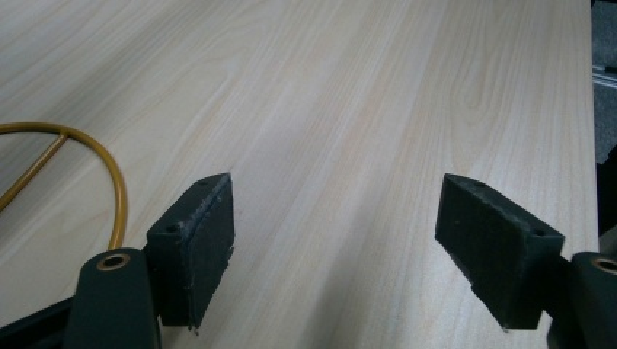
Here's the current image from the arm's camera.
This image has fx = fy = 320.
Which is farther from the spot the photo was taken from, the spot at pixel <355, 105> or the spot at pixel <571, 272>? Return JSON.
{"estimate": "spot at pixel <355, 105>"}
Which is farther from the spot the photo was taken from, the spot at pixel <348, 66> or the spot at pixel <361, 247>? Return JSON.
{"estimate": "spot at pixel <348, 66>"}
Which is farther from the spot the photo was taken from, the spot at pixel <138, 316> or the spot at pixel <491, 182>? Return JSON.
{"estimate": "spot at pixel <491, 182>"}
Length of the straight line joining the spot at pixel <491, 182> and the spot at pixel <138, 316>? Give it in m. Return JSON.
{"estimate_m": 0.180}
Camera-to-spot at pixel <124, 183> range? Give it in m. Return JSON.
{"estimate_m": 0.176}
